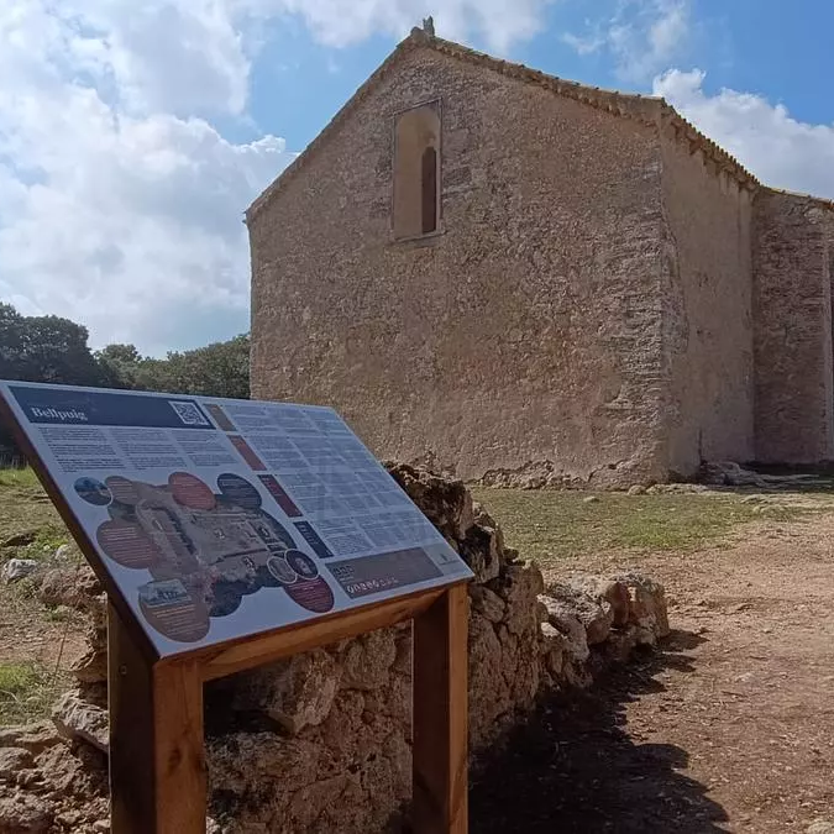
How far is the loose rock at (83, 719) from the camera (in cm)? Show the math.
Endpoints: (51, 708), (109, 738)
Physical size ~ 19.0 cm
Size in pixels = sqrt((109 - 51)**2 + (738 - 708)**2) = 65 px
Focal length ~ 890 px
Depth = focal length * physical size / size in pixels = 890 * 19.0 / 65 = 260.2 cm
